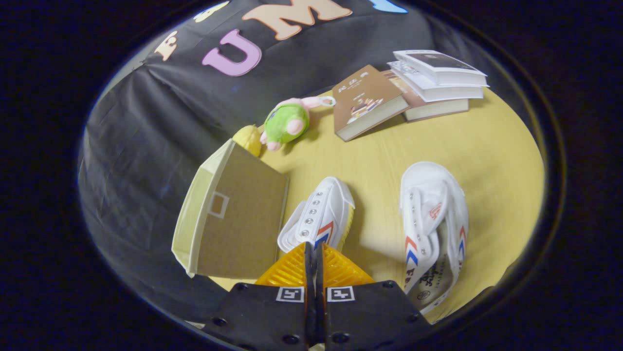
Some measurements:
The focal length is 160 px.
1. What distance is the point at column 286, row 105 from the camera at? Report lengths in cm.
Approx. 37.7 cm
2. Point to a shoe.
column 319, row 217
